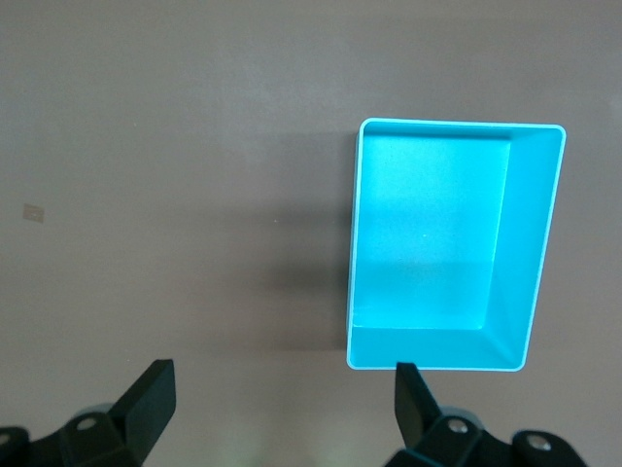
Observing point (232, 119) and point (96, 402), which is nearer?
point (232, 119)

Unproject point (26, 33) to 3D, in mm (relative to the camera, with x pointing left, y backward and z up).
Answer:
(377, -492, 265)

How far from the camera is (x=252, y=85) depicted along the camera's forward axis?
51.0 centimetres

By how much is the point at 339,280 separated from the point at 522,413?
395mm

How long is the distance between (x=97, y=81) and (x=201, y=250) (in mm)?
270

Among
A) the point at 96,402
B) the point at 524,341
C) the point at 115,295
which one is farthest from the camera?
the point at 96,402

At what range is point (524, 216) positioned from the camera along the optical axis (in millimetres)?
497

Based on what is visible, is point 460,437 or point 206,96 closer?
point 460,437

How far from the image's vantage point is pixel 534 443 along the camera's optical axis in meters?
0.095

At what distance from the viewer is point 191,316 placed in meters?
0.584

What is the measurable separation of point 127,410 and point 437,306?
537mm

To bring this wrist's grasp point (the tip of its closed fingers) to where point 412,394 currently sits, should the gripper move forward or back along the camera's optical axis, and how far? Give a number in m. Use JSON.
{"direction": "back", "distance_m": 0.042}

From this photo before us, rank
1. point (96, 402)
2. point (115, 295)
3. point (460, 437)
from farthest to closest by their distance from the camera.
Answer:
point (96, 402) > point (115, 295) > point (460, 437)

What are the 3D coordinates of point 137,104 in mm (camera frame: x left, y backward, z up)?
(242, -513, 179)

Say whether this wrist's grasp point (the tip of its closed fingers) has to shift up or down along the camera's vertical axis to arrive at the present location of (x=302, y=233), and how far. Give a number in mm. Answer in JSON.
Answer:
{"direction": "up", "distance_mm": 61}

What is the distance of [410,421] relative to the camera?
0.125 metres

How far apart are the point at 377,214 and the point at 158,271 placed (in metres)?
0.339

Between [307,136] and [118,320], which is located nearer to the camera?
[307,136]

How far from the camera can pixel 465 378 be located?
614 mm

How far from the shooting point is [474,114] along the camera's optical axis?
1.714ft

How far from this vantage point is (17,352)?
1.946 feet

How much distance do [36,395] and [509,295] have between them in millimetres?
756

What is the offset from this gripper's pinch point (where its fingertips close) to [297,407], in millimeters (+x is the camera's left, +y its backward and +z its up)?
(15, -458, -226)

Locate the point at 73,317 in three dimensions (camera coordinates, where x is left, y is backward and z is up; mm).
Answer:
(374, -581, -129)

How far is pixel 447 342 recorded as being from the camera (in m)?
0.558

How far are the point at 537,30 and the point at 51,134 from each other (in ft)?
2.231

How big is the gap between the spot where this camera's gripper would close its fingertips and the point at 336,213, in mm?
401
